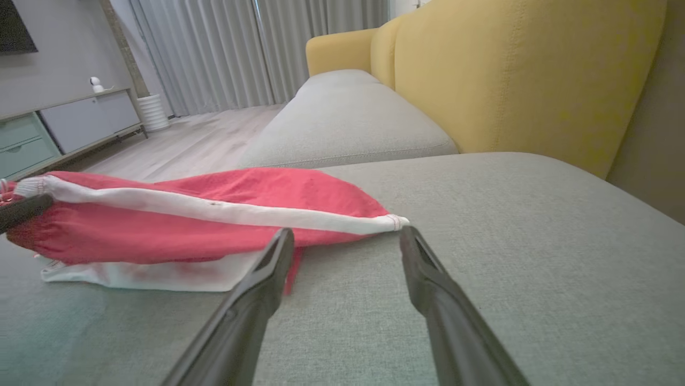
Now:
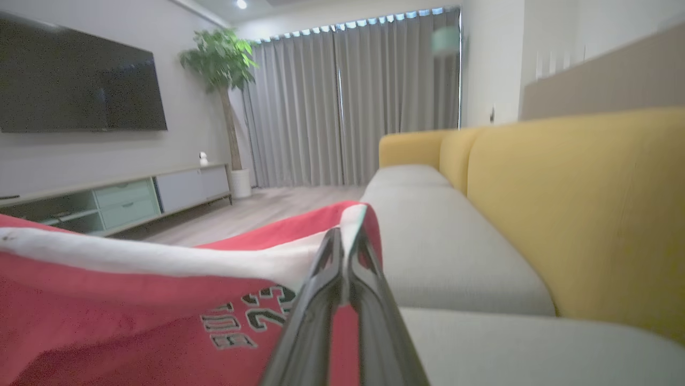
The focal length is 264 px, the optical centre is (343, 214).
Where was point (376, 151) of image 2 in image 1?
[305, 62]
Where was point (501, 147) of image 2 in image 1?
[420, 23]
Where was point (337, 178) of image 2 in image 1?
[267, 98]
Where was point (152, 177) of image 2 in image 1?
[35, 111]
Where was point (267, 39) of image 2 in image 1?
out of view
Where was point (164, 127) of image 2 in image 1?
[31, 48]
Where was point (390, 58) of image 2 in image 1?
out of view
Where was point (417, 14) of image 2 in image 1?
out of view
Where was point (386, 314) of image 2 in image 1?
on the gripper
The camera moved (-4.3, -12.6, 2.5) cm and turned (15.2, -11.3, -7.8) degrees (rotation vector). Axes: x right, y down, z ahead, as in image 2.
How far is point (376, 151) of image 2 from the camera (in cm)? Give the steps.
In image 1: (305, 62)
Lens distortion: small
Corrected for the turn = (305, 62) rotated by (-15.2, 11.3, 7.8) degrees = (373, 145)
Disparity in y = 145 - 151 = -6 px, too small to triangulate
Depth ≈ 369.6 cm
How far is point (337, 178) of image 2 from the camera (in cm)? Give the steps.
In image 1: (267, 98)
Lens distortion: small
Corrected for the turn = (267, 98) rotated by (-15.2, 11.3, 7.8) degrees = (335, 172)
Disparity in y = 172 - 178 = -6 px, too small to triangulate
Depth ≈ 392.0 cm
